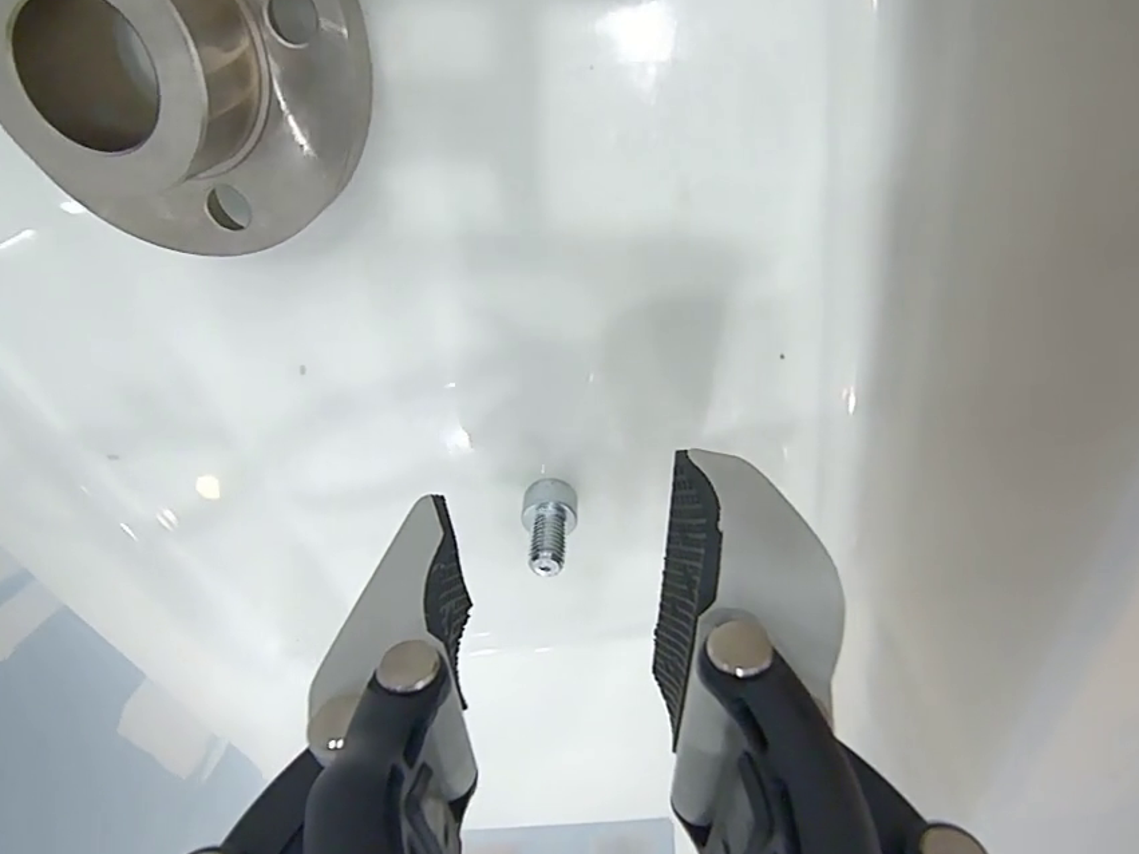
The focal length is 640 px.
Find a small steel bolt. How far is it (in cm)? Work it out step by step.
Position in the image: (548, 529)
Opposite edges: (538, 575), (554, 478)
Size in the image = sqrt((554 - 538)^2 + (575 - 478)^2) = 98 px
Real size ≈ 2.3 cm
Distance from the camera = focal length * real size / size in the image = 640 * 2.3 / 98 = 15.0 cm
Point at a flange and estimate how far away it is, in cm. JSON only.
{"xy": [165, 42], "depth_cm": 7.1}
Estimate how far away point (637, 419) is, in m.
0.13
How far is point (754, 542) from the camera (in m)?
0.10
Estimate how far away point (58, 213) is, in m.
0.11
